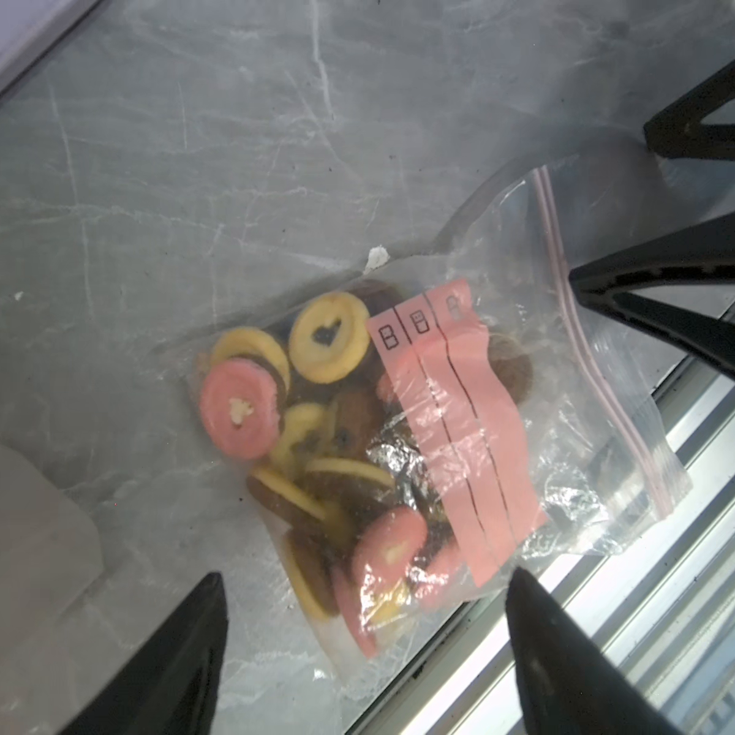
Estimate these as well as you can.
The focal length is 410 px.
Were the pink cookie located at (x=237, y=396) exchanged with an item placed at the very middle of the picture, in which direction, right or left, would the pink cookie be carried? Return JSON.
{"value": "right"}
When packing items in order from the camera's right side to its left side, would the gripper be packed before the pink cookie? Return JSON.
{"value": "yes"}
